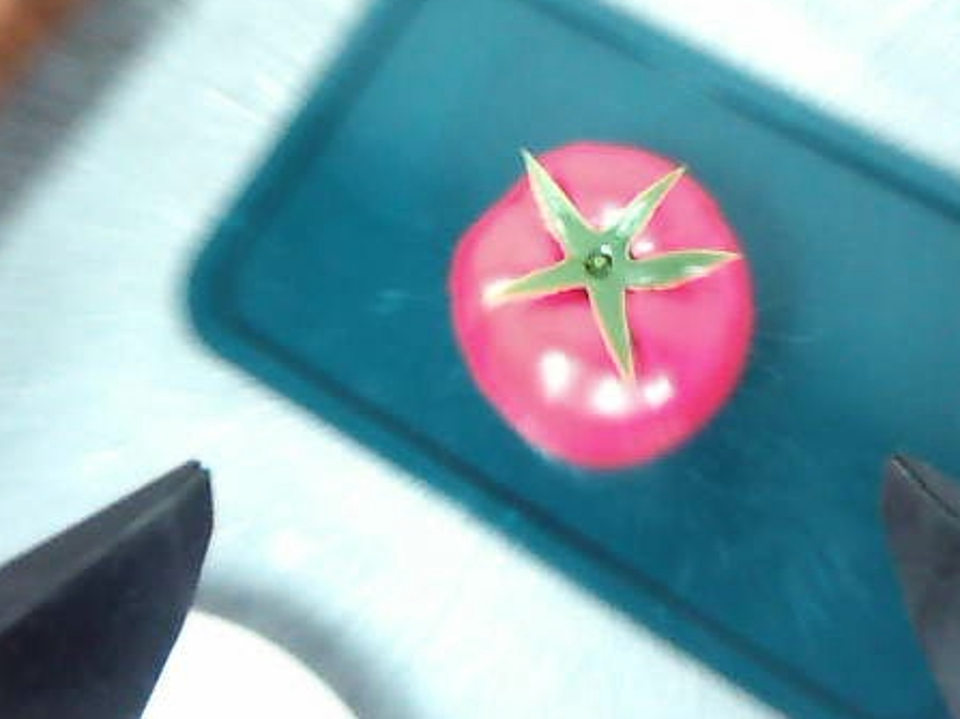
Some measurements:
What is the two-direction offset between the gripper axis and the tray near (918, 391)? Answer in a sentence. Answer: It's 106 mm to the right and 65 mm down.
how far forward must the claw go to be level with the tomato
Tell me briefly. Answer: 98 mm more.
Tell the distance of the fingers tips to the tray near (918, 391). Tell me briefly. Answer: 188 mm.
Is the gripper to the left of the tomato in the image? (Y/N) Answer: Y
